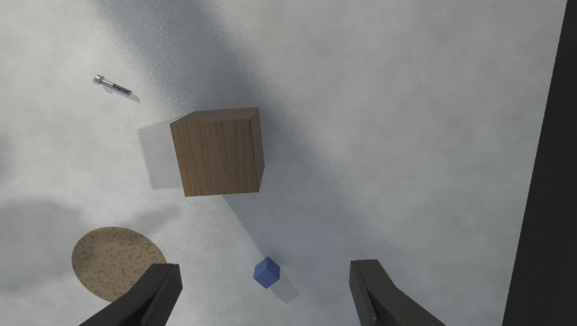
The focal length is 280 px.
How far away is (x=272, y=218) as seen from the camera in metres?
0.30

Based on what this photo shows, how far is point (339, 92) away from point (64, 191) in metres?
0.29

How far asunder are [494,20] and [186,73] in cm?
26.4

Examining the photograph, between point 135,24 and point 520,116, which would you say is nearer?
point 135,24

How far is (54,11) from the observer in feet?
0.76

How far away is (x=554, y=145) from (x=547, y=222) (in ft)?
0.48

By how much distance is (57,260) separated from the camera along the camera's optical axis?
0.31 m

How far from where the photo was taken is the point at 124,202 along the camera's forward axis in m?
0.29

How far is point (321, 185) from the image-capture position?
28.3cm

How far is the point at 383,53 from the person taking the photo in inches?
9.50

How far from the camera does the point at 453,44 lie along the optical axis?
239mm

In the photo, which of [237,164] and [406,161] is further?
[406,161]

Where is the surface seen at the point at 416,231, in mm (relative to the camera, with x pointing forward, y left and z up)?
(301, -138, -73)

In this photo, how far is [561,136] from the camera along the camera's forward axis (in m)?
0.48

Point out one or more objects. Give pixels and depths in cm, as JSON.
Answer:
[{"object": "bolt", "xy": [101, 80], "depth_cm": 24.3}, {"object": "cube", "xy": [219, 151], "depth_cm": 20.9}, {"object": "coaster", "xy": [113, 260], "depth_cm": 30.9}]

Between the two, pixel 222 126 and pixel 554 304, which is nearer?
pixel 222 126

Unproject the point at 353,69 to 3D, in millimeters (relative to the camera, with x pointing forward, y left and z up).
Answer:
(246, -57, 82)

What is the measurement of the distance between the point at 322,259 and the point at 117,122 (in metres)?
0.25
